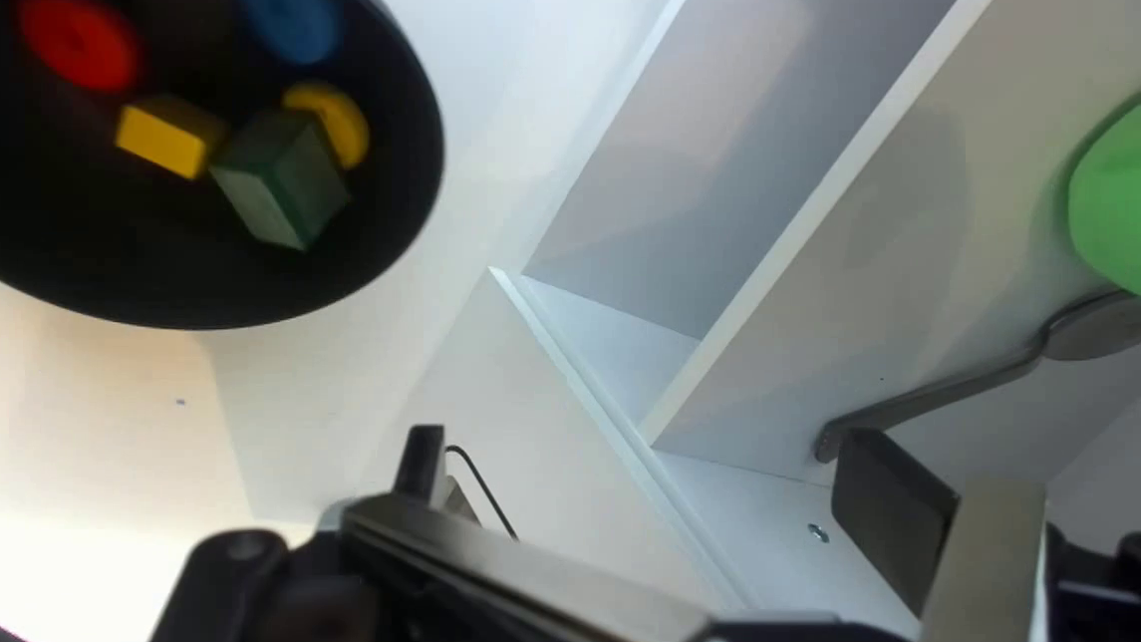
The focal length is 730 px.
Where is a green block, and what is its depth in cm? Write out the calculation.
Pixel: (275, 169)
Edge pixels: (249, 123), (320, 232)
Size in pixels = sqrt((320 - 249)**2 + (232 - 123)**2) = 130 px
Actual size ~ 4.9 cm
Depth = focal length * actual size / size in pixels = 730 * 4.9 / 130 = 27.5 cm
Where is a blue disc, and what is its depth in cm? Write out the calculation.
Pixel: (292, 15)
Edge pixels: (252, 25), (339, 25)
Size in pixels = 339 - 252 = 87 px
Actual size ~ 3.3 cm
Depth = focal length * actual size / size in pixels = 730 * 3.3 / 87 = 27.7 cm
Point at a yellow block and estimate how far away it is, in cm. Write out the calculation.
Pixel: (168, 133)
Edge pixels: (155, 162), (183, 101)
Size in pixels = sqrt((183 - 155)**2 + (162 - 101)**2) = 67 px
Actual size ~ 2.7 cm
Depth = focal length * actual size / size in pixels = 730 * 2.7 / 67 = 29.4 cm
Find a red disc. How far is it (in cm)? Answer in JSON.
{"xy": [80, 35], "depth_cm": 25.9}
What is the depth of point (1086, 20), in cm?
19.7
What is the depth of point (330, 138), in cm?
29.2
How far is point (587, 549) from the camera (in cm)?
25.1
